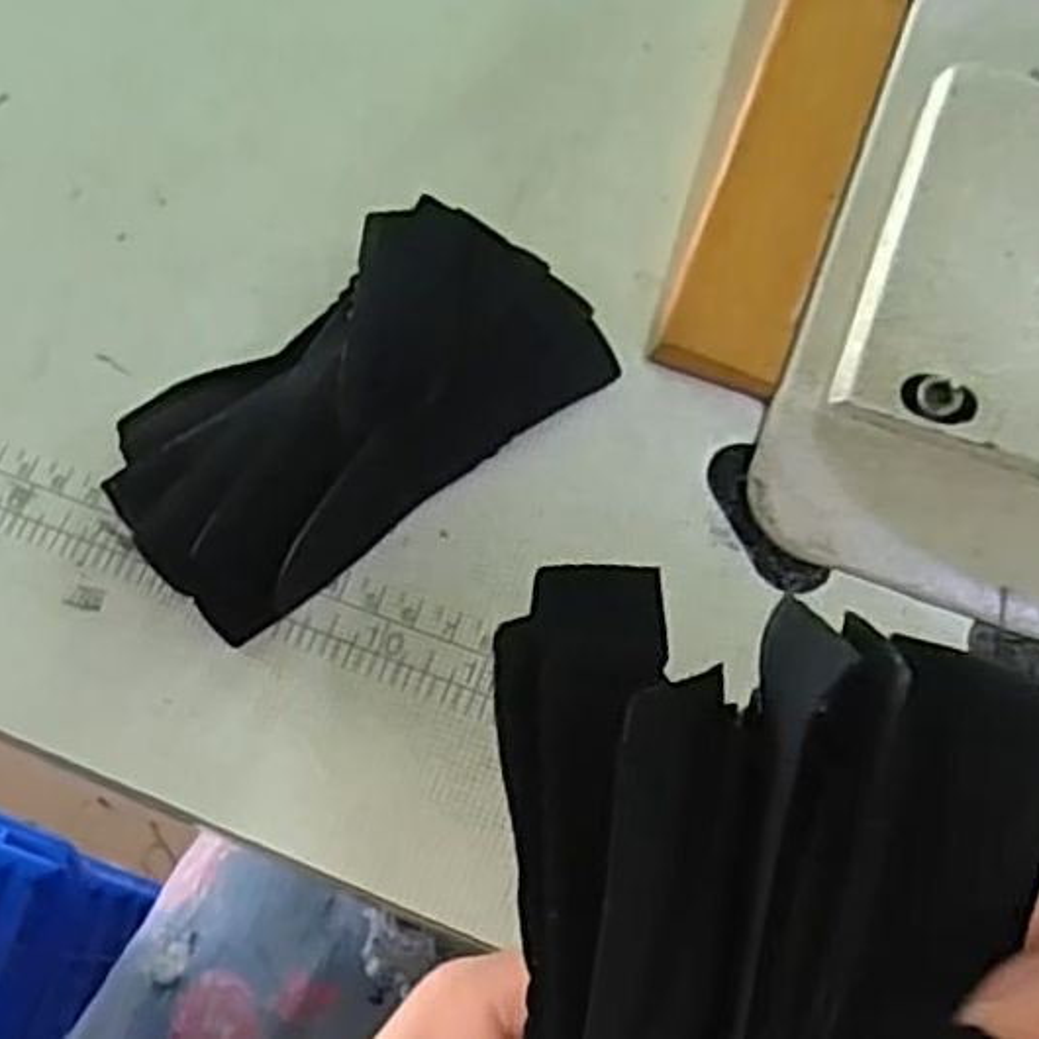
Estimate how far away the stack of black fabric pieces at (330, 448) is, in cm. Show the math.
Edge pixels: (142, 558), (548, 266)
Actual span ≈ 12.6 cm
Apparent span = √((548 - 142)² + (558 - 266)²) = 500 px
Focal length ≈ 1130 px
Depth = focal length · actual span / apparent span = 1130 · 12.6 / 500 = 28.5 cm
